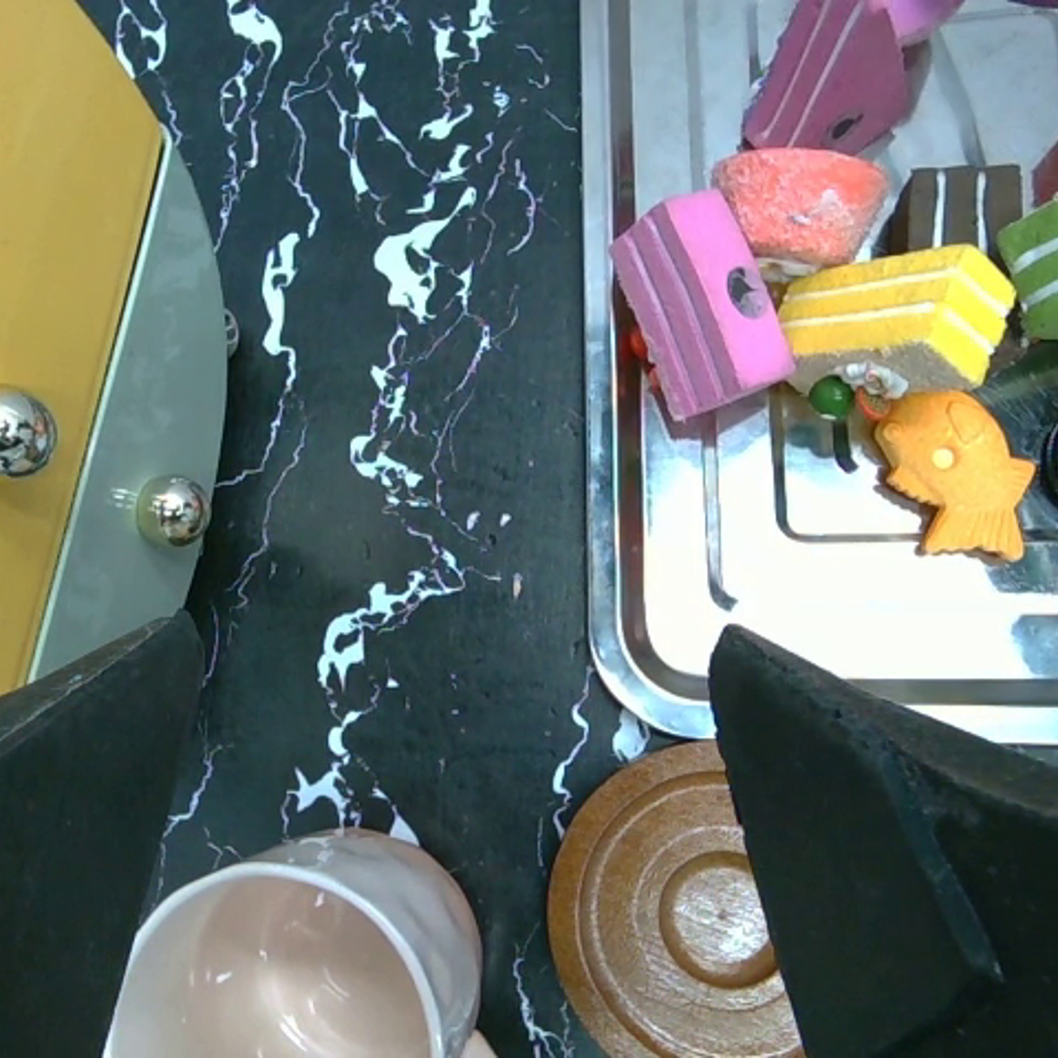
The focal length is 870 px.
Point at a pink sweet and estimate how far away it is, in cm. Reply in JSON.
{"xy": [688, 276], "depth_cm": 26.8}
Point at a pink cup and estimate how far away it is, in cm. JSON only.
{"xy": [331, 946], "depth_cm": 28.7}
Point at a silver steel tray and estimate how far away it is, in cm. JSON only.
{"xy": [728, 519], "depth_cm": 29.7}
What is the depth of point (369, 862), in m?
0.237
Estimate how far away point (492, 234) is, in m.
0.334
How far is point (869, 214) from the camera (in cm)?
27.1
